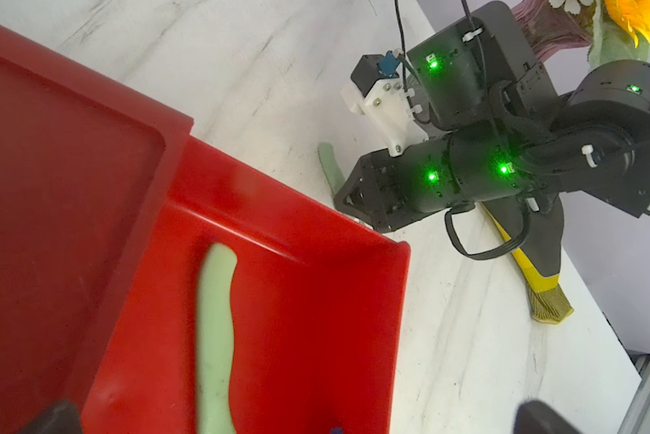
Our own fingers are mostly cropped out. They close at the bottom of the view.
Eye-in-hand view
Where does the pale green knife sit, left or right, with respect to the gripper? left
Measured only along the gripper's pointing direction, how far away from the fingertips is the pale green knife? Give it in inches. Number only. 3.8
